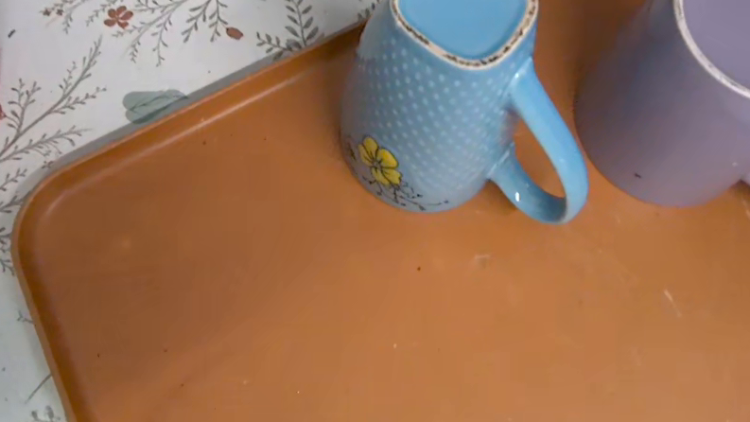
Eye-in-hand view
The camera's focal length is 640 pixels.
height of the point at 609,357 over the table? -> It's 0.0 in up.
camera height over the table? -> The camera is at 11.7 in.
